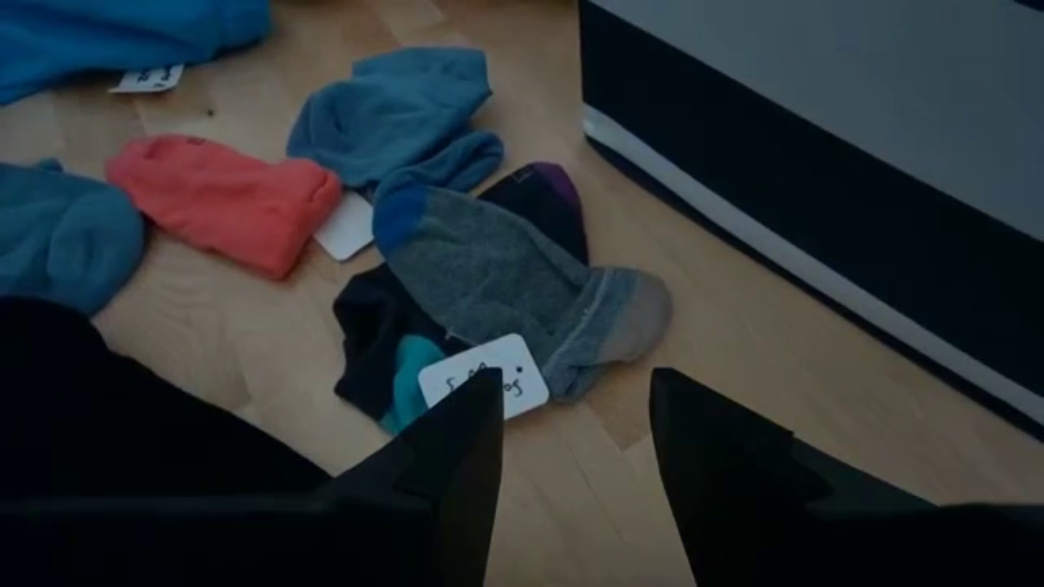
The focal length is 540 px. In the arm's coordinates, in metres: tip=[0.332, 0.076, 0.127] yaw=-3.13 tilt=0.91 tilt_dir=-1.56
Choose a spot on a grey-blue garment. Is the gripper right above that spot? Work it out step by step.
Grey-blue garment: pixel (382, 129)
Going straight down, the gripper lands at: (552, 507)
Gap right in the picture ~ -0.094 m
Gap up in the picture ~ 0.199 m
Picture right, in the arm's axes = (cos(yaw), sin(yaw)) = (cos(-3.13), sin(-3.13)) = (-1.000, -0.012)
Picture up, in the arm's axes = (-sin(yaw), cos(yaw)) = (0.012, -1.000)
Move = gap right * picture right + gap up * picture up = -0.094 * (-1.000, -0.012) + 0.199 * (0.012, -1.000) = (0.096, -0.198) m
New position = tip + move = (0.332, 0.076) + (0.096, -0.198) = (0.428, -0.122) m
Length of the move = sqrt(0.096**2 + (-0.198)**2) = 0.220 m
Lined up (within 0.02 m)? 0.220 >= 0.02, so no
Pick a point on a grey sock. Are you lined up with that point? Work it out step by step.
Grey sock: pixel (491, 278)
Going straight down, the gripper lands at: (552, 507)
Gap right in the picture ~ -0.028 m
Gap up in the picture ~ 0.100 m
Picture right, in the arm's axes = (cos(yaw), sin(yaw)) = (cos(-3.13), sin(-3.13)) = (-1.000, -0.012)
Picture up, in the arm's axes = (-sin(yaw), cos(yaw)) = (0.012, -1.000)
Move = gap right * picture right + gap up * picture up = -0.028 * (-1.000, -0.012) + 0.100 * (0.012, -1.000) = (0.029, -0.100) m
New position = tip + move = (0.332, 0.076) + (0.029, -0.100) = (0.361, -0.024) m
Length of the move = sqrt(0.029**2 + (-0.100)**2) = 0.104 m
Lined up (within 0.02 m)? 0.104 >= 0.02, so no
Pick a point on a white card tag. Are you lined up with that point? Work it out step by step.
White card tag: pixel (147, 80)
Going straight down, the gripper lands at: (552, 507)
Gap right in the picture ~ -0.260 m
Gap up in the picture ~ 0.260 m
Picture right, in the arm's axes = (cos(yaw), sin(yaw)) = (cos(-3.13), sin(-3.13)) = (-1.000, -0.012)
Picture up, in the arm's axes = (-sin(yaw), cos(yaw)) = (0.012, -1.000)
Move = gap right * picture right + gap up * picture up = -0.260 * (-1.000, -0.012) + 0.260 * (0.012, -1.000) = (0.263, -0.257) m
New position = tip + move = (0.332, 0.076) + (0.263, -0.257) = (0.595, -0.181) m
Length of the move = sqrt(0.263**2 + (-0.257)**2) = 0.368 m
Lined up (within 0.02 m)? 0.368 >= 0.02, so no
